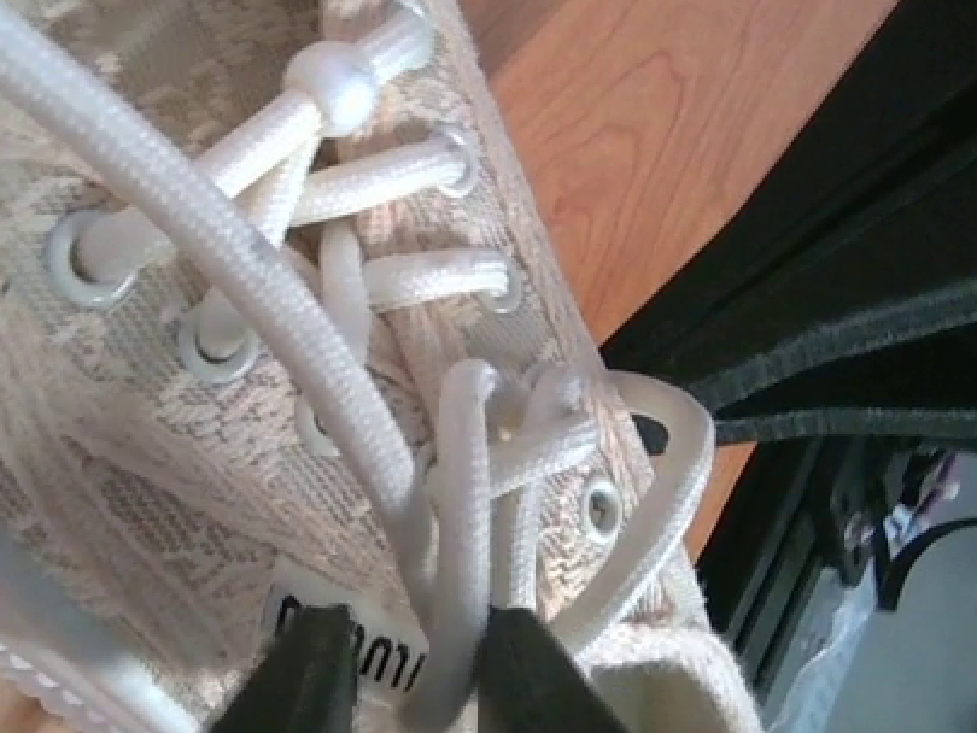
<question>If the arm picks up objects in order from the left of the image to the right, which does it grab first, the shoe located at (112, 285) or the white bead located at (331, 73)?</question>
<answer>the shoe</answer>
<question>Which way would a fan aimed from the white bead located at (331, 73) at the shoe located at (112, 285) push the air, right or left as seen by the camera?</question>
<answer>left</answer>
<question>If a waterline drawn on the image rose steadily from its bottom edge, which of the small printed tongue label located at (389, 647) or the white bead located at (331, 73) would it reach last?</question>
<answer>the white bead</answer>
